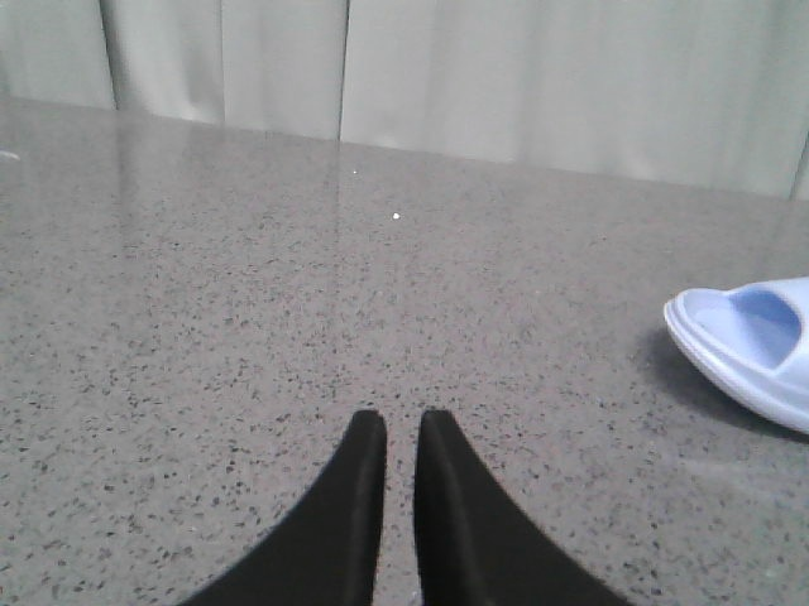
Relative to the end effector, the slipper at 746,335 falls on the right.
The slipper at 746,335 lies ahead of the gripper tips, along the gripper axis, by 0.17m.
